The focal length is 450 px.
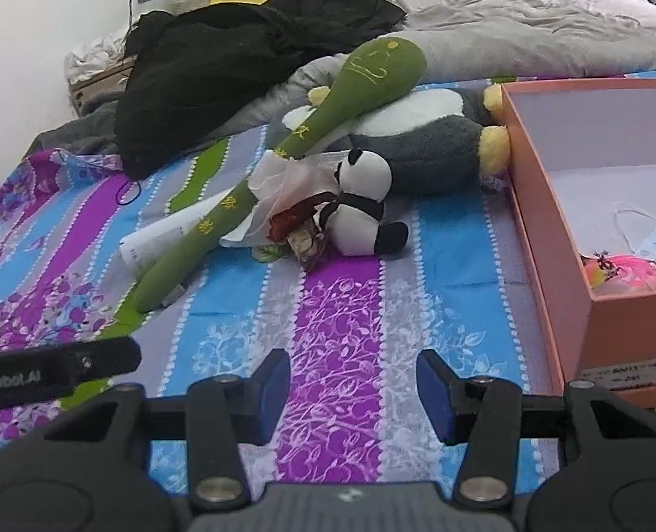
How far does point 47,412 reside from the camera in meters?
0.35

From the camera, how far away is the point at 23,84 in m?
1.38

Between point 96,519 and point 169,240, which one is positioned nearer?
point 96,519

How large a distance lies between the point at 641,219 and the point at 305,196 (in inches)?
14.68

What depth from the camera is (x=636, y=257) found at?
32.1 cm

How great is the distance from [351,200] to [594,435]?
1.273 feet

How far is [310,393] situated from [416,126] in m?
0.29

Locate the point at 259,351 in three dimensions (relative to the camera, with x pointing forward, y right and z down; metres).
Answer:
(0.393, -0.061, 0.076)

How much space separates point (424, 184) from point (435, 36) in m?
0.39

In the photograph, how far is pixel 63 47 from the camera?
1575 millimetres

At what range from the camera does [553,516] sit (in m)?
0.05

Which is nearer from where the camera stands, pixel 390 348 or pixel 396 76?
pixel 390 348

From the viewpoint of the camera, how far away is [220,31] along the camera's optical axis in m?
0.70

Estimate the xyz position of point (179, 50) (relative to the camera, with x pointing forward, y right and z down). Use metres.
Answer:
(0.713, -0.272, -0.384)

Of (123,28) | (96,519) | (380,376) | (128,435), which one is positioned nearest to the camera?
(96,519)

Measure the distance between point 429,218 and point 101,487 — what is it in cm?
45.4

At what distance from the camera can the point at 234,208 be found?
1.569 feet

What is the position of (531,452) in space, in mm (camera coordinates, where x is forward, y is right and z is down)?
(247, 126, 119)

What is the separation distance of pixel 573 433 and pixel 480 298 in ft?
1.03

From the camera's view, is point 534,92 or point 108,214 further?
point 108,214

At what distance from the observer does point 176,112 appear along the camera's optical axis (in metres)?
0.68

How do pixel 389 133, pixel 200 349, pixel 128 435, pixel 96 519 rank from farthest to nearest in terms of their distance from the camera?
1. pixel 389 133
2. pixel 200 349
3. pixel 128 435
4. pixel 96 519

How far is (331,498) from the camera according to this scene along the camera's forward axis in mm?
55
